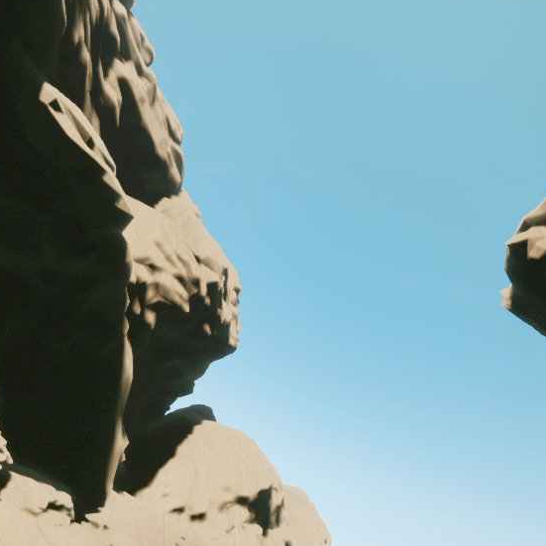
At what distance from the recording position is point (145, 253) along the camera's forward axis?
94.5 feet

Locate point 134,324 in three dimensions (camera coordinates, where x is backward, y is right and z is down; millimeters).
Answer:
(-27104, -11605, 4413)

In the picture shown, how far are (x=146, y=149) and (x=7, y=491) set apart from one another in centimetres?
3721

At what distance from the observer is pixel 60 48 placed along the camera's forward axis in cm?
2381

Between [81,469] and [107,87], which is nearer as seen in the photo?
[81,469]

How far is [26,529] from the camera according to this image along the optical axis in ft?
40.2

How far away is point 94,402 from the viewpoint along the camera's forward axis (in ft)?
72.1

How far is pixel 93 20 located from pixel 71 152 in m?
21.1

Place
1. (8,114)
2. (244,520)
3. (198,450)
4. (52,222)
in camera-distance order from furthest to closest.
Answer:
1. (198,450)
2. (244,520)
3. (52,222)
4. (8,114)

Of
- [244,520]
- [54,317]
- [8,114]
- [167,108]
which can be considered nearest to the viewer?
[8,114]

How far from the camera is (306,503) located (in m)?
57.3

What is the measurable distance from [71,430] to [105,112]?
2987 cm

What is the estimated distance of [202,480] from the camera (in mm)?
28709

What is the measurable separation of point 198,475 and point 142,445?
6177 millimetres

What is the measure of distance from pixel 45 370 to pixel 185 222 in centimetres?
2561

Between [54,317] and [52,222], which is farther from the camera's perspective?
[54,317]

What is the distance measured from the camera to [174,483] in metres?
27.8

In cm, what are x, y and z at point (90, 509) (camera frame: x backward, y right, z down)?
(-1901, -1096, 1430)

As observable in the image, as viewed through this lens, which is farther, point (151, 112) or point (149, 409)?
point (151, 112)

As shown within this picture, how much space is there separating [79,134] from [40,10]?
6.33 meters

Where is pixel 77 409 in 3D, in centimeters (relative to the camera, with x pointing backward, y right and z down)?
(-2090, -1265, 895)

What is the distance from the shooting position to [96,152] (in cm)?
1989

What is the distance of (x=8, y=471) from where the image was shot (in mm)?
14896
